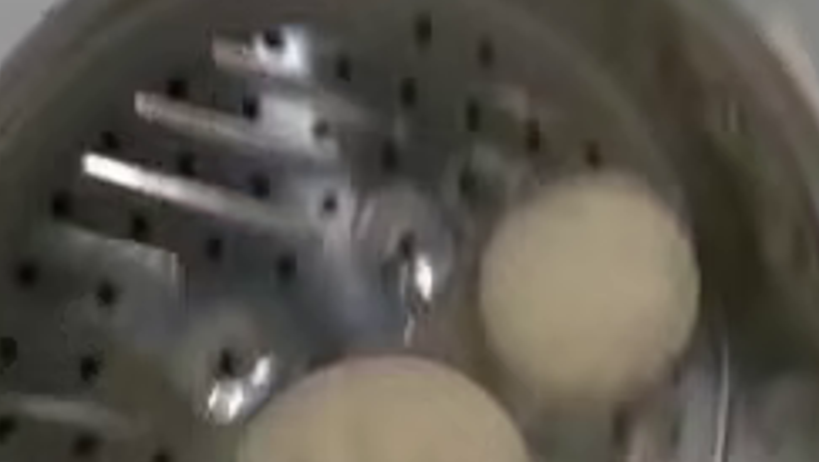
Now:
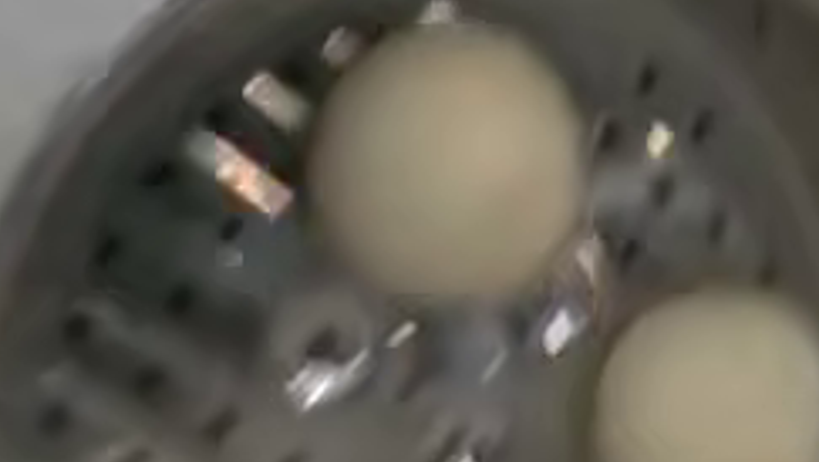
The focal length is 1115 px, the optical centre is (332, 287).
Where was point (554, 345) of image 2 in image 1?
[427, 289]
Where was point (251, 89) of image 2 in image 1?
[89, 166]
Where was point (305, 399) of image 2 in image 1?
[226, 411]
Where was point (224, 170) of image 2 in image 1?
[82, 248]
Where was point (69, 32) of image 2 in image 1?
out of view
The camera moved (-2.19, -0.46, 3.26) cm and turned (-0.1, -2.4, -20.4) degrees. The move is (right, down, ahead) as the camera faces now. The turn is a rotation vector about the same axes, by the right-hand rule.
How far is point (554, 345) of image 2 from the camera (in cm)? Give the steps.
Same point in image 1: (427, 289)
Lens distortion: small
Corrected for the turn = (427, 289) rotated by (0.1, 2.4, 20.4) degrees = (467, 328)
Disparity in x = 467 − 554 = -87 px
Pixels from centre = 467 − 332 = 135 px
Depth = (focal length × move right − pixels from centre × move ahead) / disparity = (1115 × (-2.19) − 135 × 3.26) / (-87) = (-2441.85 − 440.1) / (-87) = -2881.95 / (-87) = 33.1 cm
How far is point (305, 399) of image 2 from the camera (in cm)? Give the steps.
Same point in image 1: (226, 411)
Lens distortion: small
Corrected for the turn = (226, 411) rotated by (0.1, 2.4, 20.4) degrees = (236, 372)
Disparity in x = 236 − 305 = -69 px
Pixels from centre = 236 − 332 = -96 px
Depth = (focal length × move right − pixels from centre × move ahead) / disparity = (1115 × (-2.19) − (-96) × 3.26) / (-69) = (-2441.85 − (-312.96)) / (-69) = -2128.89 / (-69) = 30.9 cm
